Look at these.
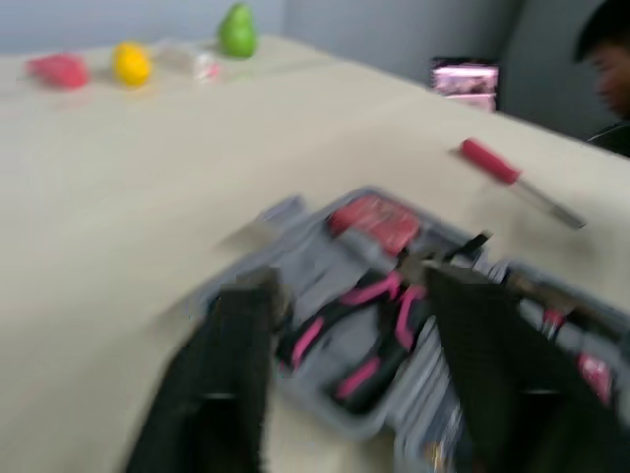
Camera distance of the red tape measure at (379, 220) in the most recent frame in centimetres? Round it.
about 30 centimetres

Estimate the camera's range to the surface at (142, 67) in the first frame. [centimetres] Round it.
about 49 centimetres

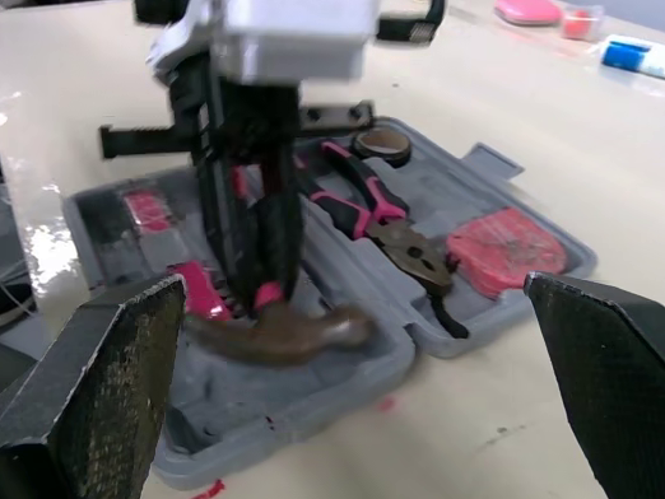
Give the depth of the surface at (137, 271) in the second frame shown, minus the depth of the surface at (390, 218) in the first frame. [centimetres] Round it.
-4 centimetres

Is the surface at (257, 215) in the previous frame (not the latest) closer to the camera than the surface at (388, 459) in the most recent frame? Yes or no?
no

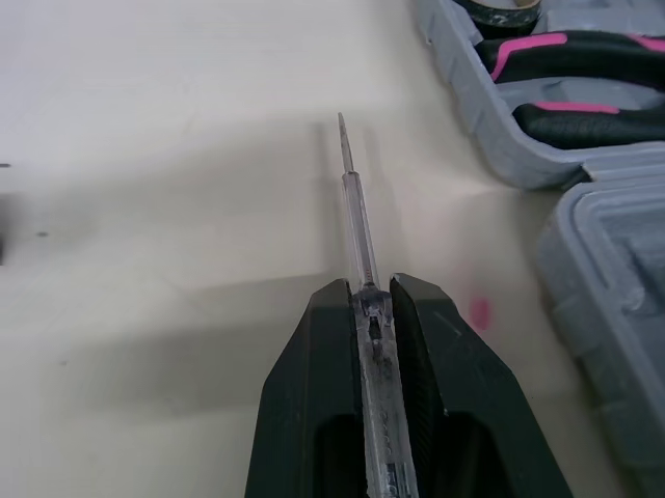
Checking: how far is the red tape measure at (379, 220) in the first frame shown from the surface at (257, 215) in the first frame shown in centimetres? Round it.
about 9 centimetres

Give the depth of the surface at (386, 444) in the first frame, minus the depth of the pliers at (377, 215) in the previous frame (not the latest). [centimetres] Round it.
-12 centimetres

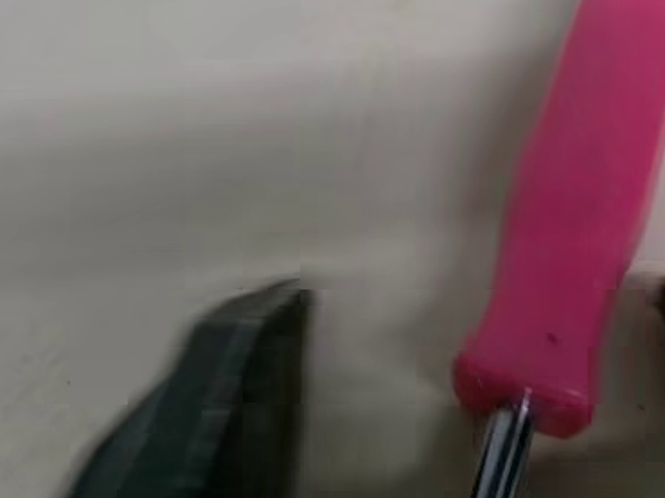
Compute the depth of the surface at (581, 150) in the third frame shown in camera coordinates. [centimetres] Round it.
about 11 centimetres

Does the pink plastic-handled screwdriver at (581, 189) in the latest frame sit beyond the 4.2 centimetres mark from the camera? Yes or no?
yes

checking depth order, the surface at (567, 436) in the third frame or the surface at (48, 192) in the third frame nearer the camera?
the surface at (567, 436) in the third frame

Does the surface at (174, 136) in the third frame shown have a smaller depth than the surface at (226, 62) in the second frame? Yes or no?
yes

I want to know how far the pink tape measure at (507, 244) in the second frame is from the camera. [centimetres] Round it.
about 27 centimetres

